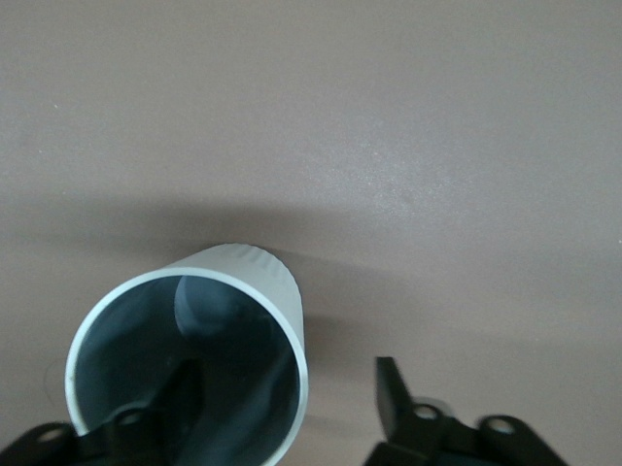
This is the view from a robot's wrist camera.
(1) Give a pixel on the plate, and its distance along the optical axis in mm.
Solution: Not in frame
